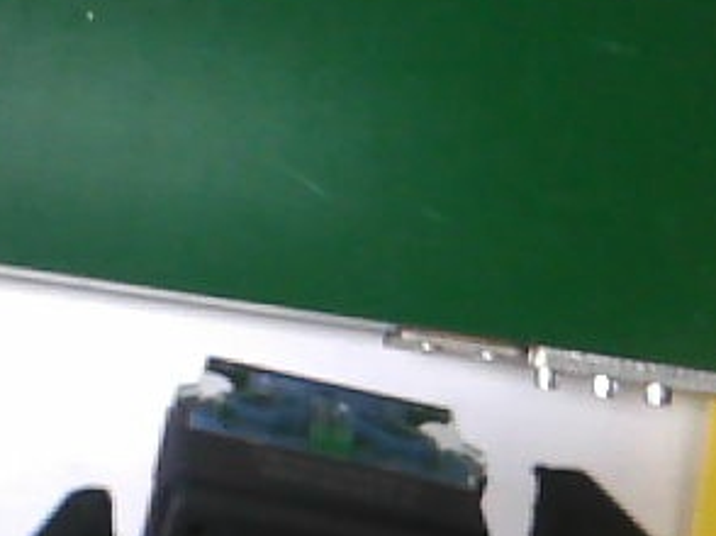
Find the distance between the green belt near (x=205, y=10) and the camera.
30.3 centimetres
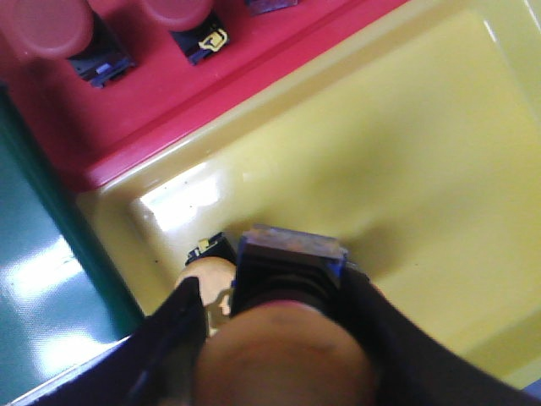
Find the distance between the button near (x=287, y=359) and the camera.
7.7 centimetres
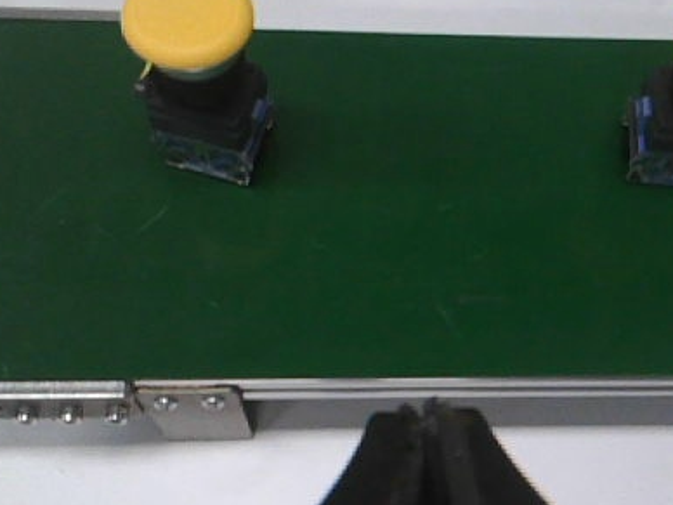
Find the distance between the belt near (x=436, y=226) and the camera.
31.0 centimetres
